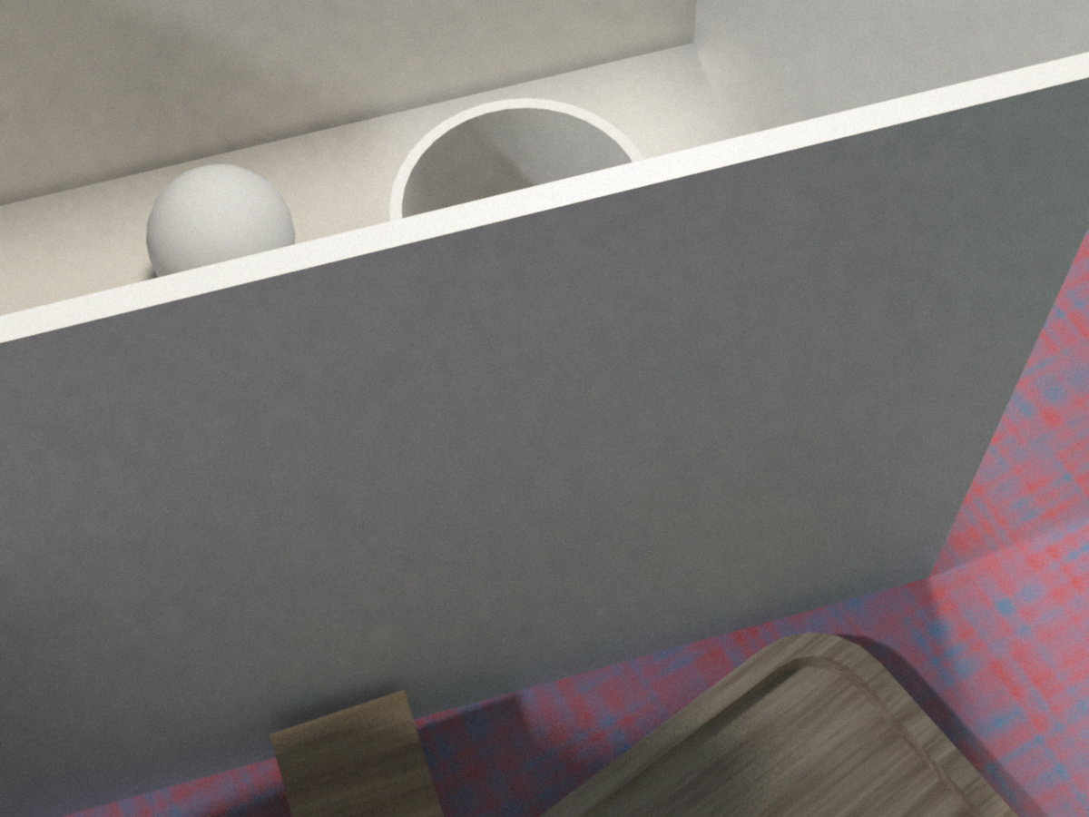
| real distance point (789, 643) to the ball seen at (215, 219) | 20 centimetres |
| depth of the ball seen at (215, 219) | 48 centimetres |
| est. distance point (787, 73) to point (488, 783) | 21 centimetres |
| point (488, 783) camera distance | 45 centimetres |
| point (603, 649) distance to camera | 45 centimetres |
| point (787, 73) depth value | 47 centimetres |
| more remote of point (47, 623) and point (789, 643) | point (789, 643) |
